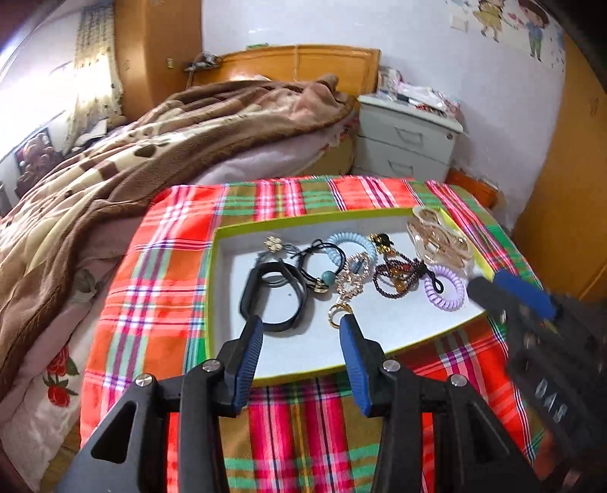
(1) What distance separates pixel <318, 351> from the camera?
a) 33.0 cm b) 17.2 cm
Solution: b
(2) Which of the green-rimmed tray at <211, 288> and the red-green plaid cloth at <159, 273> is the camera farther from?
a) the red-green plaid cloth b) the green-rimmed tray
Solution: a
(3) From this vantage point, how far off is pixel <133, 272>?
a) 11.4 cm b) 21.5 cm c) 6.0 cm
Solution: b
